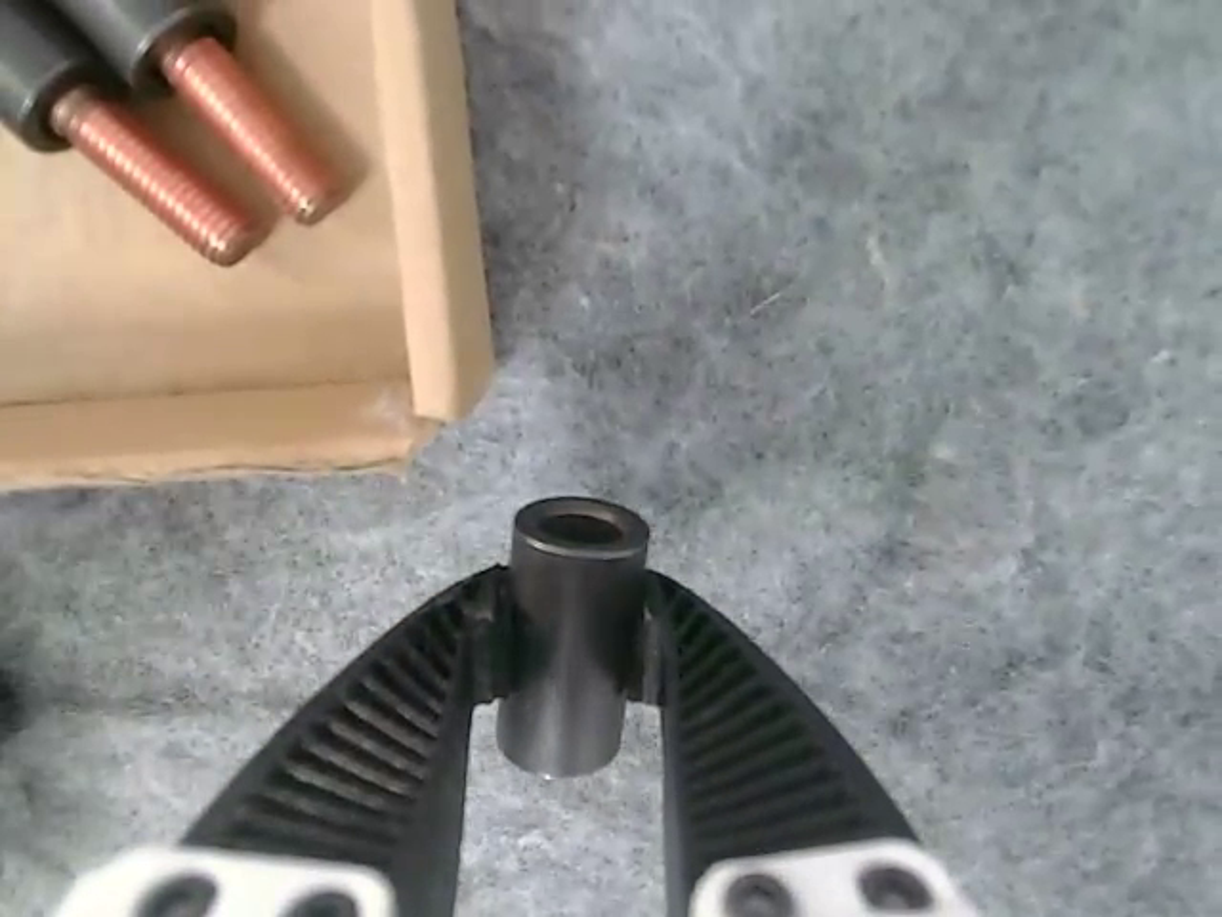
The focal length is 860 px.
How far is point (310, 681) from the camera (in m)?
0.158
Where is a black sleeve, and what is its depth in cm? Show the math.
Position in the image: (569, 679)
Endpoints: (569, 777), (576, 498)
Apparent size = sqrt((576 - 569)^2 + (777 - 498)^2) = 279 px
True size ≈ 4.0 cm
Depth = focal length * true size / apparent size = 860 * 4.0 / 279 = 12.3 cm
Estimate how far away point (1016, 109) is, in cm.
13.3
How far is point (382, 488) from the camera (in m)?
0.151
